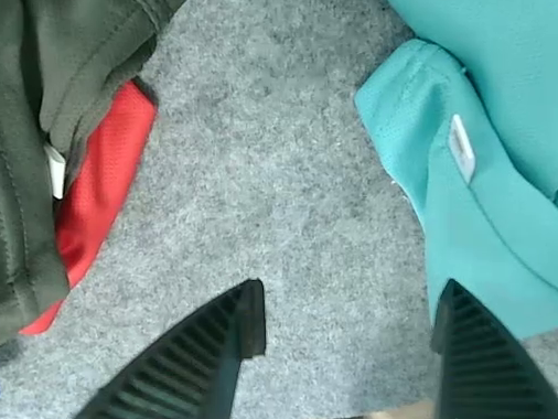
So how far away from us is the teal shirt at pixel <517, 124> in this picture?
approximately 173 millimetres

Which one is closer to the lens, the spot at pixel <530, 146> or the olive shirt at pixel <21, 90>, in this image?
the olive shirt at pixel <21, 90>

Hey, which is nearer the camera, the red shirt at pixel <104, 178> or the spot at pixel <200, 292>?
the red shirt at pixel <104, 178>

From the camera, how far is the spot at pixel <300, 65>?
approximately 162 millimetres

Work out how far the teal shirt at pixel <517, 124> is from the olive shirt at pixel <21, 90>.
approximately 154 millimetres

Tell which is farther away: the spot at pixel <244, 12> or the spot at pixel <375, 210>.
the spot at pixel <375, 210>

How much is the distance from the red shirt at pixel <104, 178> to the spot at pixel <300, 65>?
approximately 72 millimetres

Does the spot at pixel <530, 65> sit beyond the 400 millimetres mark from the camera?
no

